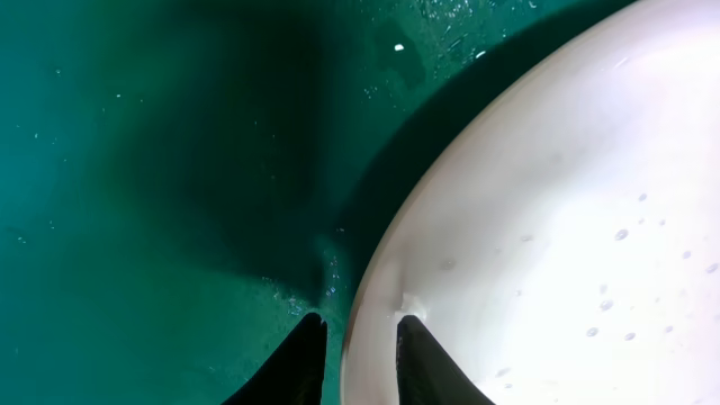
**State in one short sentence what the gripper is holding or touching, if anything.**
The gripper doesn't appear to be holding anything, though its open fingers are on either side of the white object's edge.

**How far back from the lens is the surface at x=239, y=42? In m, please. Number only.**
0.079

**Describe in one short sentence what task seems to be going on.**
The gripper seems to be positioned at the rim of a round white object, perhaps to pick it up, though the exact task isn't clear.

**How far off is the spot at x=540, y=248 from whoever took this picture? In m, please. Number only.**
0.101

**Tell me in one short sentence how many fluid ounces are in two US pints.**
Two US pints equal 32 US fluid ounces.

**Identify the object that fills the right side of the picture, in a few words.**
A round, glossy white dish, probably a plate

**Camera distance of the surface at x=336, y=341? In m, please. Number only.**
0.110

